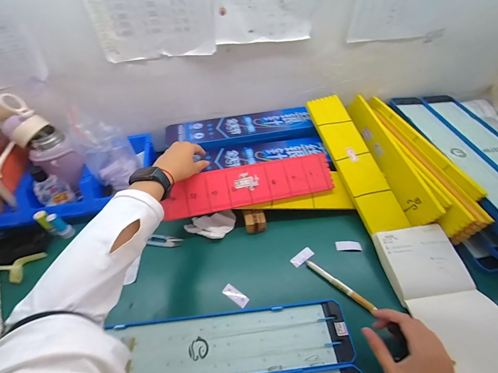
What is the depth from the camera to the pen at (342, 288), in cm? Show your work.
Opposite edges: (306, 261), (374, 310)
True span parallel to the image plane ≈ 14.5 cm
Span in the image = sqrt((374 - 306)^2 + (310 - 261)^2) = 84 px
Focal length ≈ 260 px
Depth = focal length * true span / span in the image = 260 * 14.5 / 84 = 44.9 cm
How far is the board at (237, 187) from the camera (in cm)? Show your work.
Opposite edges: (163, 201), (329, 169)
True span parallel to the image plane ≈ 34.0 cm
Span in the image = sqrt((329 - 163)^2 + (201 - 169)^2) = 169 px
Depth = focal length * true span / span in the image = 260 * 34.0 / 169 = 52.3 cm
